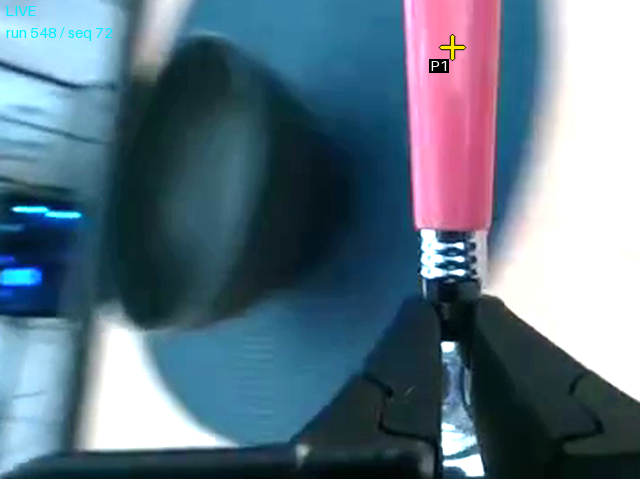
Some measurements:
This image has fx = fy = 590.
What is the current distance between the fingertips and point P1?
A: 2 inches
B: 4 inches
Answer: A: 2 inches
